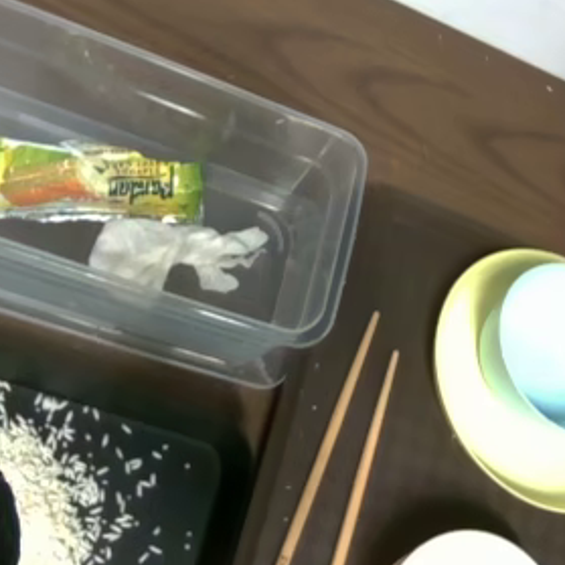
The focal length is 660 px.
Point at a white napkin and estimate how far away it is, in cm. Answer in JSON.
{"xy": [140, 248], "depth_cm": 39.0}
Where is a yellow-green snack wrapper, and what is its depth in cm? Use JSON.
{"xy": [73, 179], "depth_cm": 40.9}
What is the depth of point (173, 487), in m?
0.376
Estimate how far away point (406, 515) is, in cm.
40.8
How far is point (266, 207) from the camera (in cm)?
45.5
